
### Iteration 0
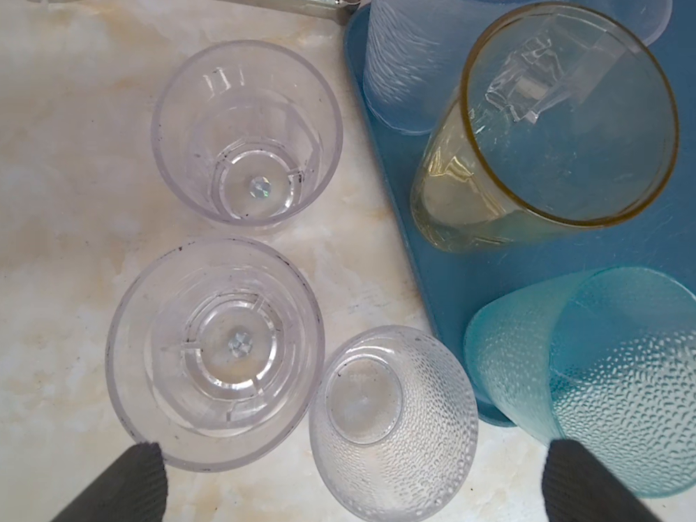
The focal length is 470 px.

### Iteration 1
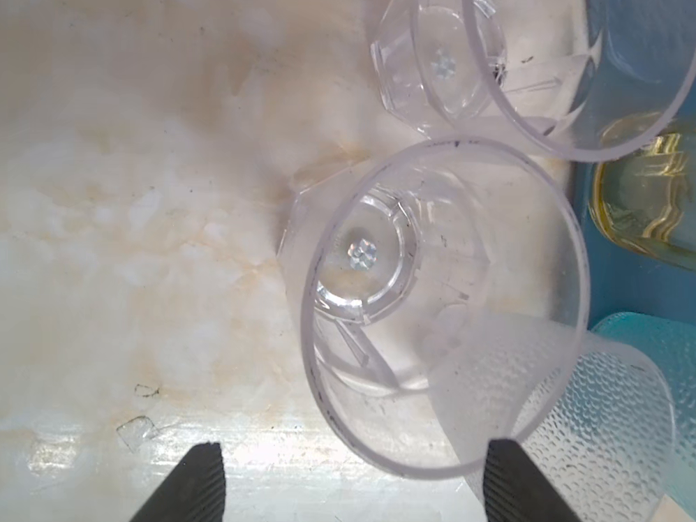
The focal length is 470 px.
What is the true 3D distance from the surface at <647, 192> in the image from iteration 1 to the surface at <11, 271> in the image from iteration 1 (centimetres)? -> about 25.3 cm
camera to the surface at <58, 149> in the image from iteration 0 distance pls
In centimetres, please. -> about 27.2 cm
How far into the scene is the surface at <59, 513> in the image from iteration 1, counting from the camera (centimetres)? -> about 18.3 cm
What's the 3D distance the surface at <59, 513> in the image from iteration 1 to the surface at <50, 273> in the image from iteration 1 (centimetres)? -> about 8.4 cm
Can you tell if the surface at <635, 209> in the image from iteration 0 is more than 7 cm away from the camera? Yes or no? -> yes
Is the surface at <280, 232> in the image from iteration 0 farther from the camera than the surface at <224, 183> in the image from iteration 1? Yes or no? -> yes
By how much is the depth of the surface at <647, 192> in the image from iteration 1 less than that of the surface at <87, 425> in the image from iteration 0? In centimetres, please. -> 5.1 cm
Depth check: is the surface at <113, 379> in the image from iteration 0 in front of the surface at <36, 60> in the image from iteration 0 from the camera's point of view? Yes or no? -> yes
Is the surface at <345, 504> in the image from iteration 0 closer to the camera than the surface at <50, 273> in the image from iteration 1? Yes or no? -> no
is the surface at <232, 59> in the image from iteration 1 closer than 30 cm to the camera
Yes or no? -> yes
